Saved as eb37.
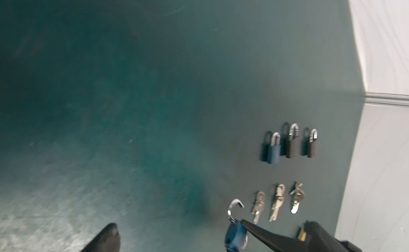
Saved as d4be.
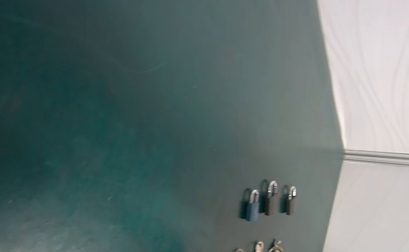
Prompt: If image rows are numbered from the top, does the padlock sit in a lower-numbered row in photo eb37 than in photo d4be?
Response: Yes.

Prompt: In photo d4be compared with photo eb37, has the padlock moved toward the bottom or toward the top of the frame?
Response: Toward the bottom.

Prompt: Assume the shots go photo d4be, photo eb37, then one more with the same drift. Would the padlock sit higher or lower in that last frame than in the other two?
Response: Higher.

